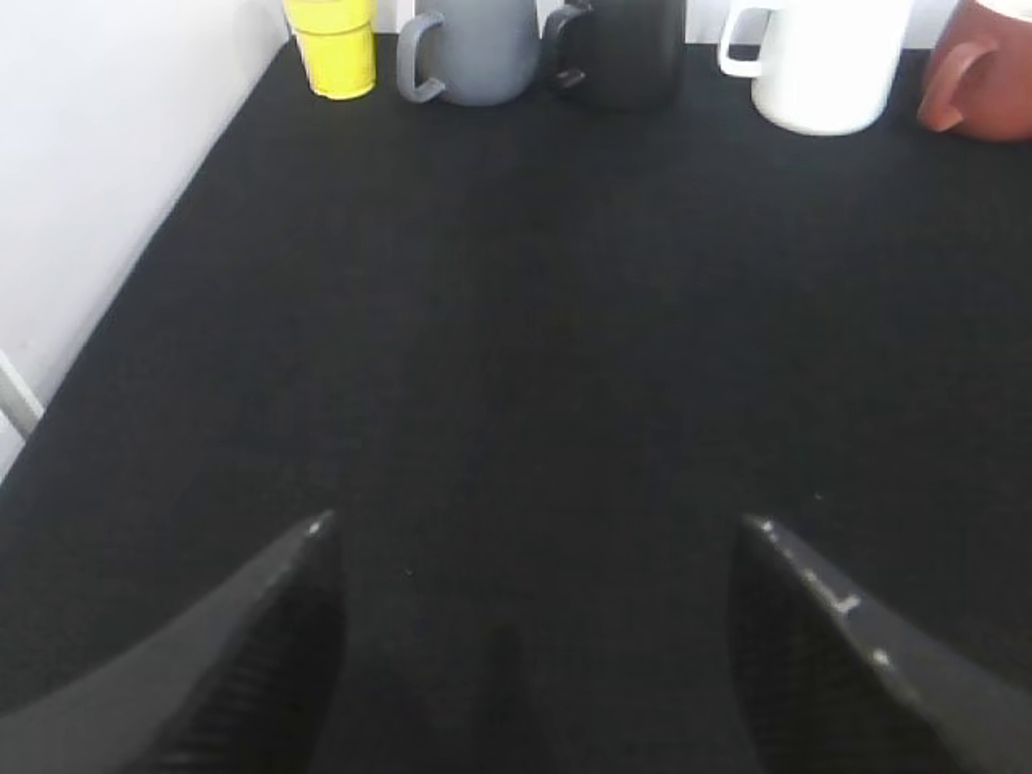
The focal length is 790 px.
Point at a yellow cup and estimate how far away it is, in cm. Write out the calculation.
Location: (332, 45)
Endpoints: (300, 50), (374, 50)
Size in pixels = 374 - 300 = 74 px
Actual size ≈ 5.0 cm
Depth = focal length · actual size / size in pixels = 790 · 5.0 / 74 = 53.4 cm
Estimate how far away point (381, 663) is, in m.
0.280
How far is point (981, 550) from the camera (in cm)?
30.7
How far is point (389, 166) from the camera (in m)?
0.498
